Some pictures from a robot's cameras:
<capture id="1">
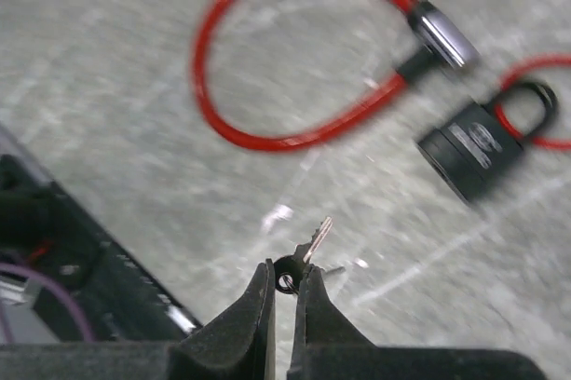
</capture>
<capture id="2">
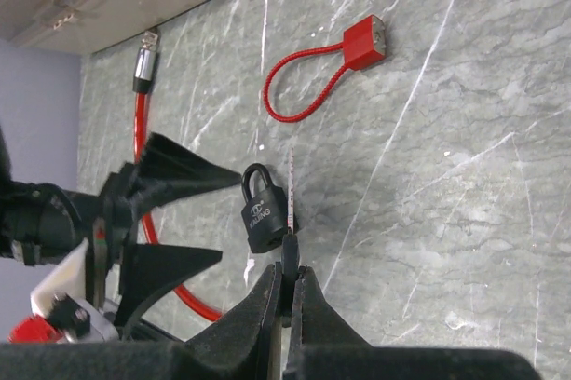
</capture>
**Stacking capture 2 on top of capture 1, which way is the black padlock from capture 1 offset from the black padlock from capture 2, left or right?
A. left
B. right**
B

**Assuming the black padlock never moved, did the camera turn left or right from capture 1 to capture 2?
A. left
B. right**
B

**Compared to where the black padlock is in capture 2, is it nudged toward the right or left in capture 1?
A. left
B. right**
B

